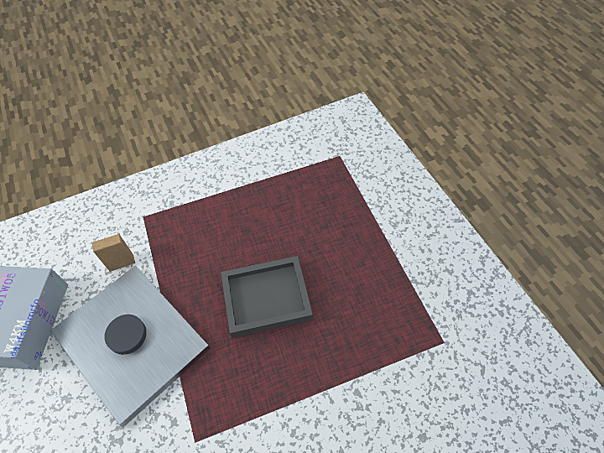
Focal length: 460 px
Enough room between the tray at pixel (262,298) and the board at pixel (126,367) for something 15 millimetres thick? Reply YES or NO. YES
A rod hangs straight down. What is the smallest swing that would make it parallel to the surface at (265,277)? 89 degrees
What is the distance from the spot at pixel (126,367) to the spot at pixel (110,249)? 157 millimetres
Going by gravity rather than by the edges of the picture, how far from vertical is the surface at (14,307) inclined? 90 degrees
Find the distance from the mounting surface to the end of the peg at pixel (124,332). 12 millimetres
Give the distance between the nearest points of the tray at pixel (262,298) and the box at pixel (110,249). 133 millimetres
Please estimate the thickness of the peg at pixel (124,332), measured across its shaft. 50 millimetres
